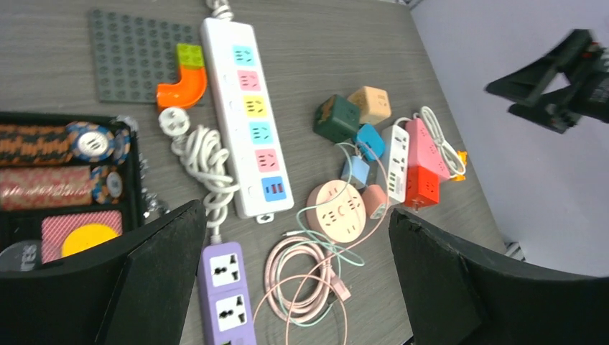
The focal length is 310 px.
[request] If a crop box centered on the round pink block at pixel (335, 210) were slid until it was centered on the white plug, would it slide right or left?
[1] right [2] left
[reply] 2
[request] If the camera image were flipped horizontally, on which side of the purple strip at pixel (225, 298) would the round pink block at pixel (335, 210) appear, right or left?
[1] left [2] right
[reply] 1
